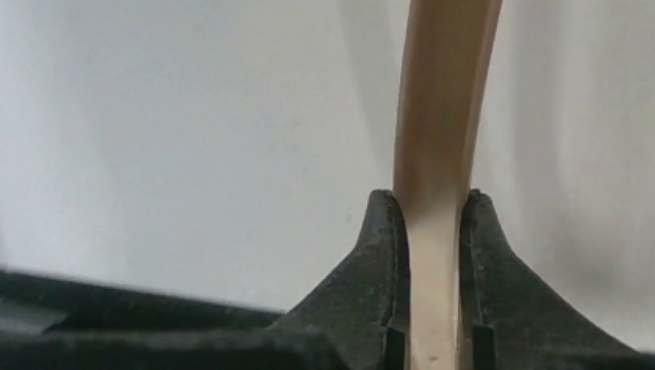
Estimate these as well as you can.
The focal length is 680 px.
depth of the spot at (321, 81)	0.273 meters.
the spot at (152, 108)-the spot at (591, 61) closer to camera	The spot at (591, 61).
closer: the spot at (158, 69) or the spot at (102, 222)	The spot at (158, 69).
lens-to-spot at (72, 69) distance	0.369 meters.
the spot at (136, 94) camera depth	0.345 meters.
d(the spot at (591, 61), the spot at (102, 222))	0.289 meters.
